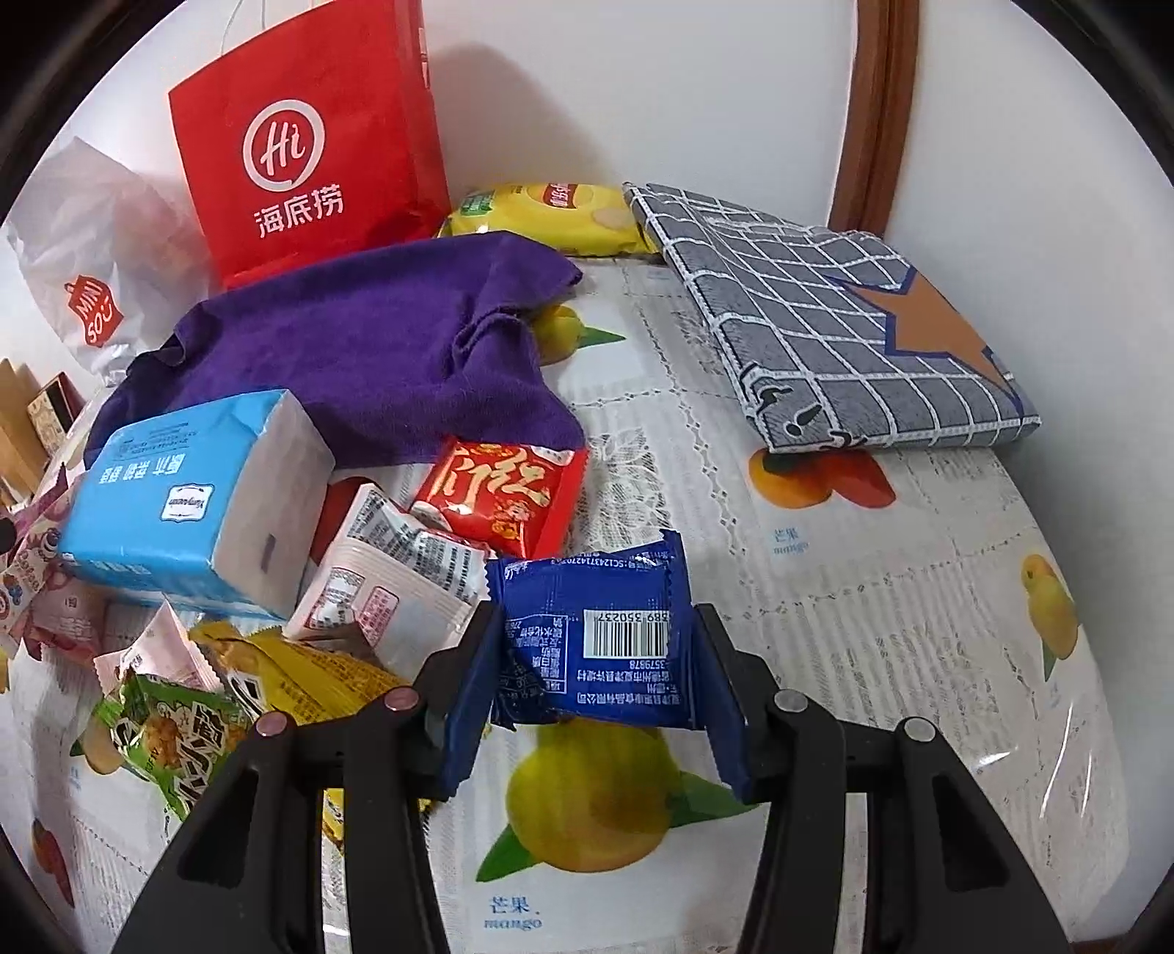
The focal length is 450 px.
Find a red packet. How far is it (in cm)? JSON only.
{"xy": [511, 498], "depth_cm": 16.3}
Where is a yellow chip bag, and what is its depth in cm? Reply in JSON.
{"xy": [577, 220], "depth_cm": 32.2}
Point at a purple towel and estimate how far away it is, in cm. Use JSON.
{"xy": [401, 346], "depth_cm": 25.2}
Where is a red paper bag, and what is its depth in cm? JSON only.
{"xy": [365, 170], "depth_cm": 24.2}
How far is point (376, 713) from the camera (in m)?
0.066
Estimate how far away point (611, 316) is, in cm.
27.4
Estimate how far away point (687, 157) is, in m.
0.372
